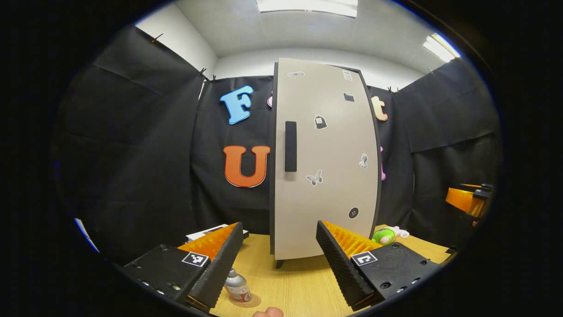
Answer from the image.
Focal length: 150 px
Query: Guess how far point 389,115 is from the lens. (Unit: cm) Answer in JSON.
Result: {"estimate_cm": 101.9}
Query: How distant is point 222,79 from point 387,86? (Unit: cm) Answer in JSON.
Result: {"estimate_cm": 164.6}
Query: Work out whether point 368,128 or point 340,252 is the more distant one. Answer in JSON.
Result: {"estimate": "point 368,128"}
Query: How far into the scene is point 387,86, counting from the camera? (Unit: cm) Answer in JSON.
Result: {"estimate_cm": 105.5}
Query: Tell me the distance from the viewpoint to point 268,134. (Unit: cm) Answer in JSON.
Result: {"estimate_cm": 95.9}
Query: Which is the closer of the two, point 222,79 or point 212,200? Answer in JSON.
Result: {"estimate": "point 212,200"}
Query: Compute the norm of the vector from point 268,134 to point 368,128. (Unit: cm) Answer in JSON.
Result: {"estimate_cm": 65.7}
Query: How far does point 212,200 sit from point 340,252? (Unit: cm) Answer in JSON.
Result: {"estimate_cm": 92.9}
